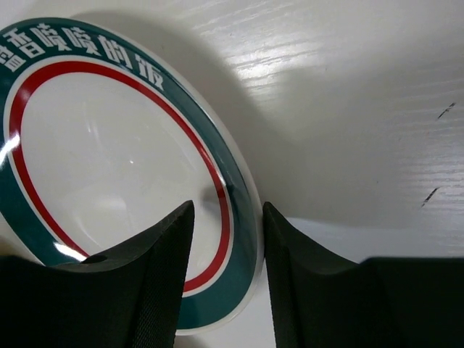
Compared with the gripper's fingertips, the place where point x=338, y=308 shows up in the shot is lower.
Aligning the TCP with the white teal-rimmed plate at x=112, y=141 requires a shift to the left.
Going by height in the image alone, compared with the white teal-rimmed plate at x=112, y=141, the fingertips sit lower.
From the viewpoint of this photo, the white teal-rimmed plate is 6.2in away.
